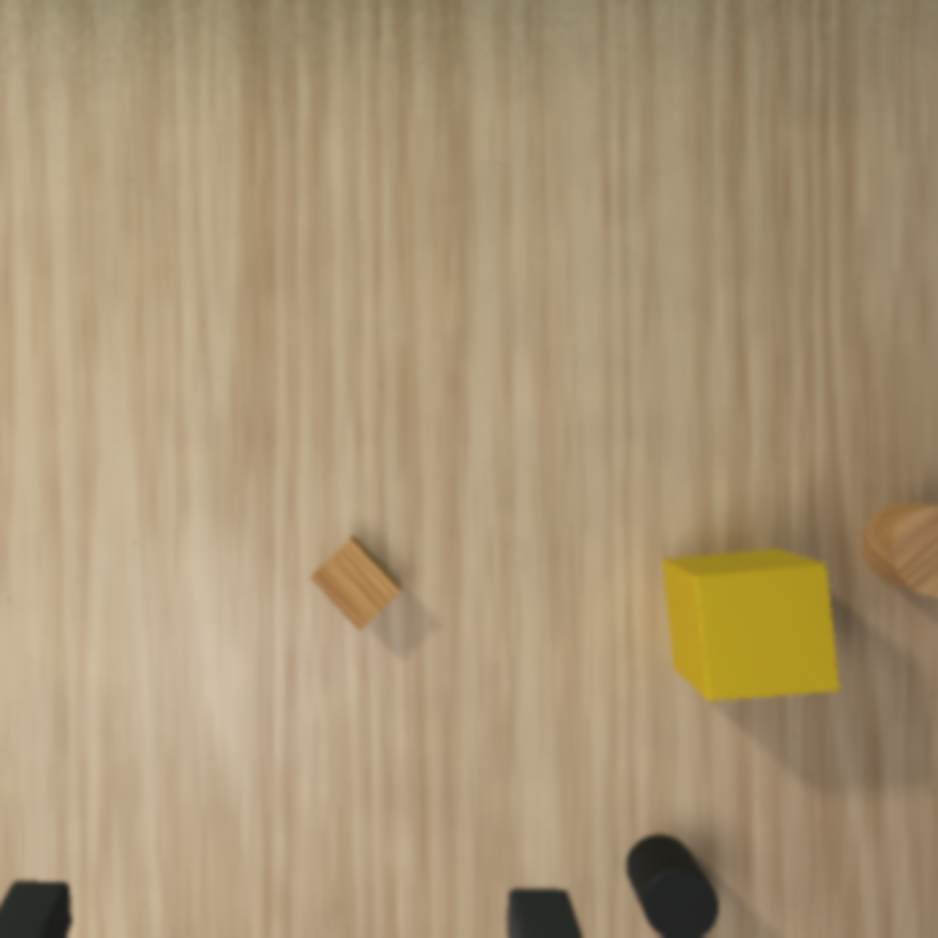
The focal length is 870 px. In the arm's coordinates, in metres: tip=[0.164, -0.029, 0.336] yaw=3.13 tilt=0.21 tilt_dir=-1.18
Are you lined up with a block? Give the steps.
Block: at (355, 582)
Going straight down, the gripper lands at: (383, 591)
Offset right in the image ≈ -0.013 m
Offset up in the image ≈ 0.005 m
Image right, in the arm's axes = (cos(yaw), sin(yaw)) = (cos(3.13), sin(3.13)) = (-1.000, 0.012)
Image up, in the arm's axes = (-sin(yaw), cos(yaw)) = (-0.012, -1.000)
Move = offset right · image right + offset up · image up = -0.013 · (-1.000, 0.012) + 0.005 · (-0.012, -1.000) = (0.013, -0.005) m
Target = tip + move = (0.164, -0.029) + (0.013, -0.005) = (0.177, -0.034) m
Length of the move = √(0.013² + (-0.005)²) = 0.014 m
Lined up (within 0.02 m)? 0.014 < 0.02, so yes
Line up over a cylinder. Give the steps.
Cylinder: at (671, 887)
Going straight down, the gripper lands at: (383, 591)
Offset right in the image ≈ 0.127 m
Offset up in the image ≈ -0.123 m
Image right, in the arm's axes = (cos(yaw), sin(yaw)) = (cos(3.13), sin(3.13)) = (-1.000, 0.012)
Image up, in the arm's axes = (-sin(yaw), cos(yaw)) = (-0.012, -1.000)
Move = offset right · image right + offset up · image up = 0.127 · (-1.000, 0.012) + (-0.123) · (-0.012, -1.000) = (-0.126, 0.125) m
Target = tip + move = (0.164, -0.029) + (-0.126, 0.125) = (0.038, 0.096) m
Length of the move = √((-0.126)² + 0.125²) = 0.177 m
Lined up before the move (within 0.02 m)? 0.177 ≥ 0.02, so no
